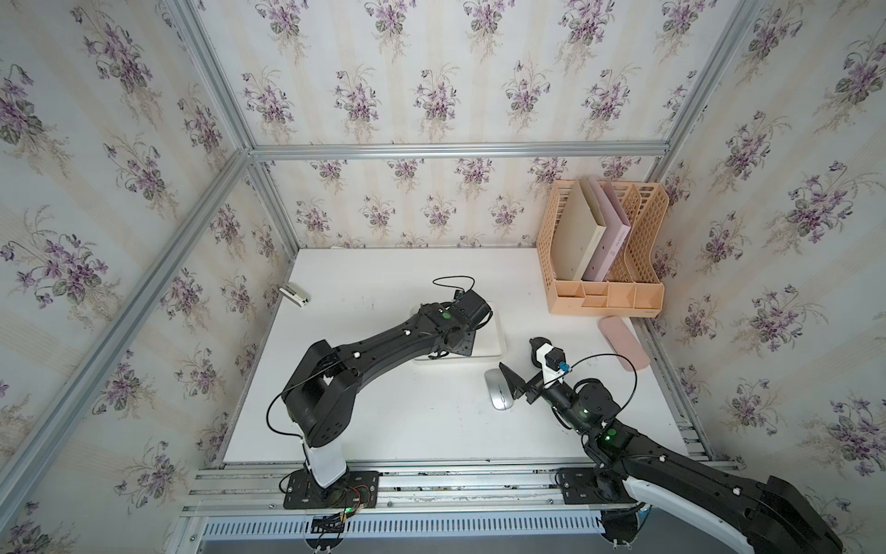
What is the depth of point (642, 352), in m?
0.943
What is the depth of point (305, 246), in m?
1.260
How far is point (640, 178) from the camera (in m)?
1.062
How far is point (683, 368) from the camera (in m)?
0.955
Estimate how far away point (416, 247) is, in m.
1.266
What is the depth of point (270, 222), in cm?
111.4
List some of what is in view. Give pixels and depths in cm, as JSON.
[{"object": "beige folder", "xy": [577, 231], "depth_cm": 101.8}, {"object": "peach plastic file organizer", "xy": [632, 286], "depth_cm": 101.5}, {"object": "pink folder", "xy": [616, 232], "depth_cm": 88.2}, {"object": "aluminium base rail frame", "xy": [506, 507], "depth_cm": 72.6}]
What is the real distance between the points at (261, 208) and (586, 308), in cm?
105.8
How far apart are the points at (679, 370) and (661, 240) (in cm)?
38.8
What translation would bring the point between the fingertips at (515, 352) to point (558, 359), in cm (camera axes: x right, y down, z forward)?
5.4, -1.5, -13.2
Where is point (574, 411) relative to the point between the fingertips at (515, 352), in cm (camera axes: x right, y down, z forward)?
8.4, 8.2, -13.2
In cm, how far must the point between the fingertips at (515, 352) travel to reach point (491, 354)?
19.6
